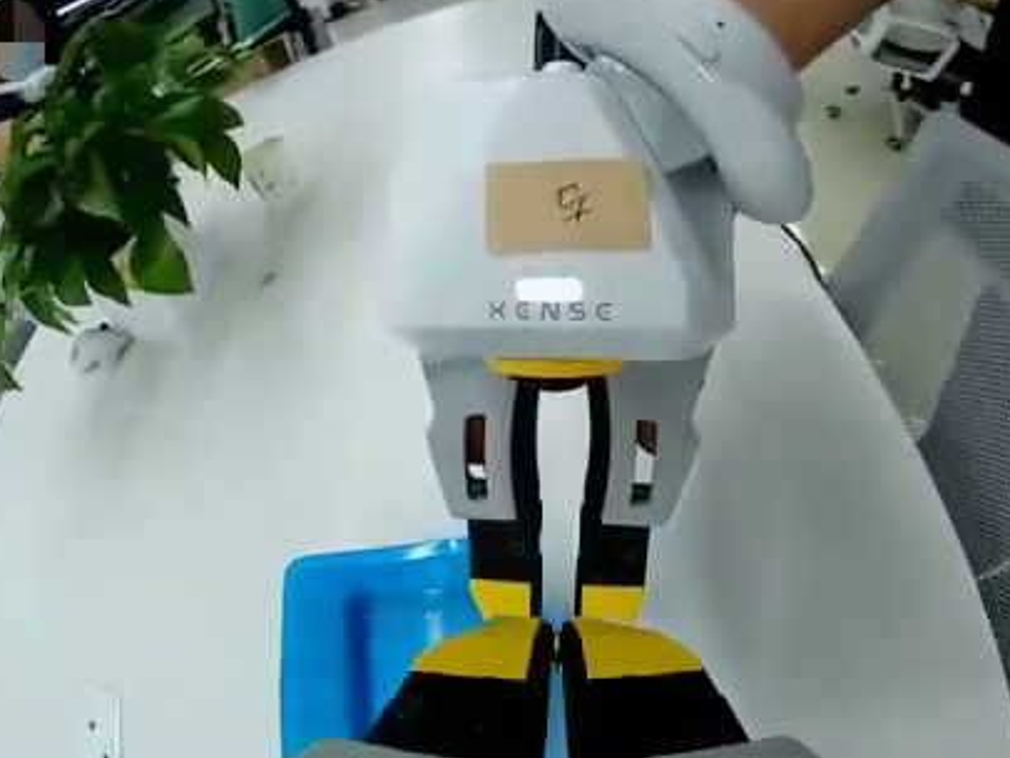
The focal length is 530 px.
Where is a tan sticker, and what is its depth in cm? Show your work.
Pixel: (546, 205)
Edge pixels: (487, 209), (649, 203)
Span in the image = √((649 - 487)² + (209 - 203)²) = 162 px
Actual span ≈ 2.5 cm
Distance from the camera = focal length · actual span / span in the image = 530 · 2.5 / 162 = 8.2 cm
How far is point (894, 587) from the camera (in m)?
0.220
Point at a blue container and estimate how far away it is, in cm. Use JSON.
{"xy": [361, 610], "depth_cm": 26.5}
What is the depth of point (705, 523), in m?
0.268
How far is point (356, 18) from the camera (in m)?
4.126
